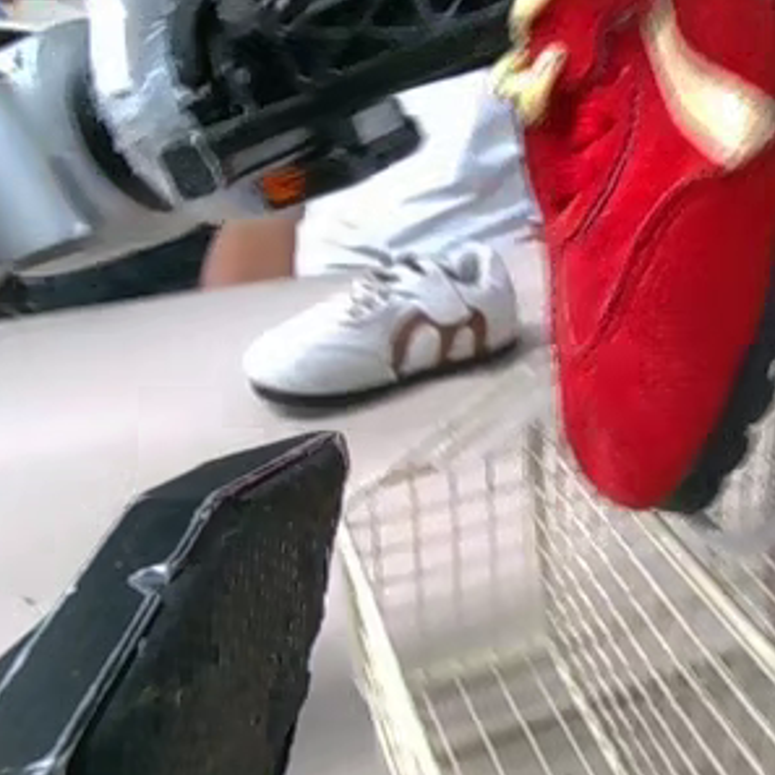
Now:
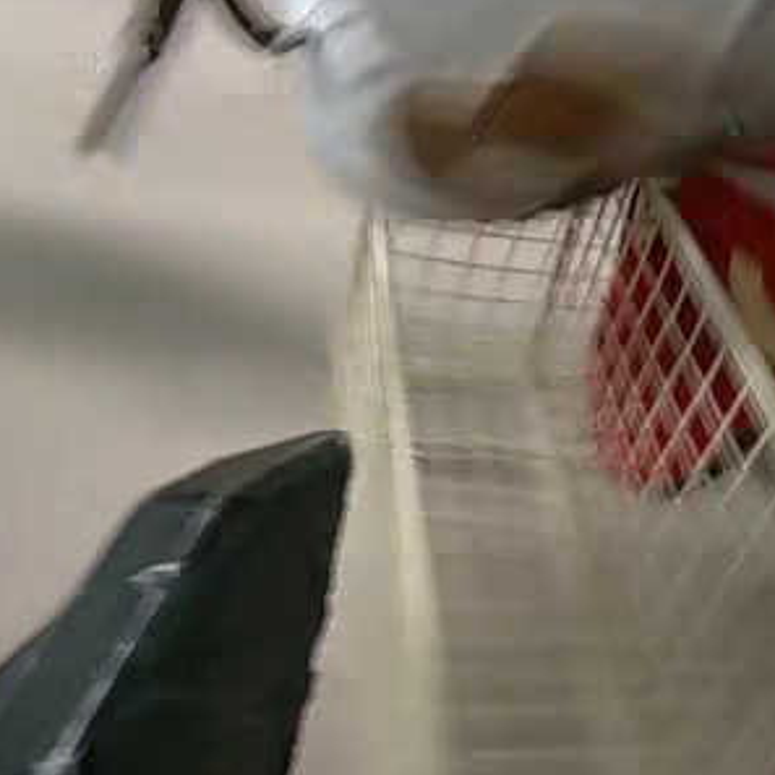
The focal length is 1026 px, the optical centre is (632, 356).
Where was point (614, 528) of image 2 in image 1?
[684, 763]
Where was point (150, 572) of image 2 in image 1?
on the gripper
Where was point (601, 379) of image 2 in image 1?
[617, 643]
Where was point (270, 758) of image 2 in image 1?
on the gripper
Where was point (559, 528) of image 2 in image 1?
out of view
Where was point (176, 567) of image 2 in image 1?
on the gripper
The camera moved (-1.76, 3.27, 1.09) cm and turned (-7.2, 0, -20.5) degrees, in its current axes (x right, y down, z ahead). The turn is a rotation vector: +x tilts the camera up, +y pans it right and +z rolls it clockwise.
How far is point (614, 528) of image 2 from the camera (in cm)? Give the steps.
Same point in image 1: (684, 763)
Lens distortion: small
Corrected for the turn = (684, 763) rotated by (7.2, 0, 20.5) degrees = (564, 615)
Shift in y = 615 − 528 = 87 px
Pixels from centre = 615 − 356 = 259 px
Depth = (focal length × move down − pixels from centre × move ahead) / shift = (1026 × 3.27 − 259 × 1.09) / 87 = (3355.02 − 282.31) / 87 = 3072.71 / 87 = 35.3 cm
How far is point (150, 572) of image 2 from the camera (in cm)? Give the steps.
Same point in image 1: it moves with the camera, so can't triangulate
Estimated depth ≈ 6.6 cm
